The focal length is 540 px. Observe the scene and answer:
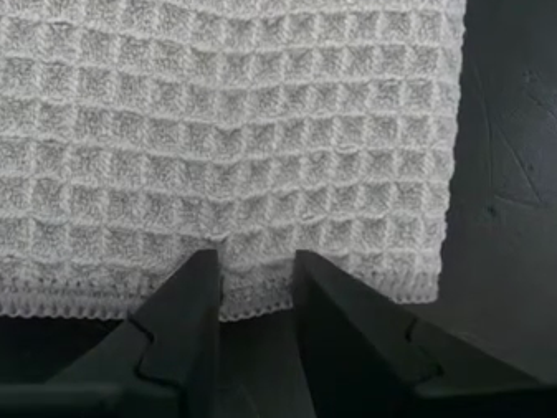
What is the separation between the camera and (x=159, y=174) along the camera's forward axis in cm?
10.3

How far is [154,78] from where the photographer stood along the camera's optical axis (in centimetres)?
10.1

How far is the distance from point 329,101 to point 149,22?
0.132 ft

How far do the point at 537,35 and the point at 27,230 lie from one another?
4.77 inches

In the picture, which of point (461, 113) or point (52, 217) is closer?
point (52, 217)

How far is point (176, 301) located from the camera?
0.080m

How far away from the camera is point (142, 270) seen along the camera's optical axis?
0.337ft

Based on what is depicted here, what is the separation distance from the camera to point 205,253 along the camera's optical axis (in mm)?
102

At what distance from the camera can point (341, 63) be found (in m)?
0.113

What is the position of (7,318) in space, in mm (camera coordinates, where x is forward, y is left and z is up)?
(94, 50, -20)

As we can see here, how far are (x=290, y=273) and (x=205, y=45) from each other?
0.049 m

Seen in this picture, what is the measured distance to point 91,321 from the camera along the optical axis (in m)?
0.100

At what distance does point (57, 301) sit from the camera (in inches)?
3.80

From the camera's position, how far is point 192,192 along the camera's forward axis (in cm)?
10.6

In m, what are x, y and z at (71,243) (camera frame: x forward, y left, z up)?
(0.097, 0.039, -0.007)

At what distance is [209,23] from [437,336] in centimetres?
7.1

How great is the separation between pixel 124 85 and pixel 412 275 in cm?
7.2

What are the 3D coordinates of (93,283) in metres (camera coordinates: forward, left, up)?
(0.099, 0.035, -0.014)

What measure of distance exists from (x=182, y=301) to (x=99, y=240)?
0.093 feet

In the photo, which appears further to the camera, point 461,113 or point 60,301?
point 461,113
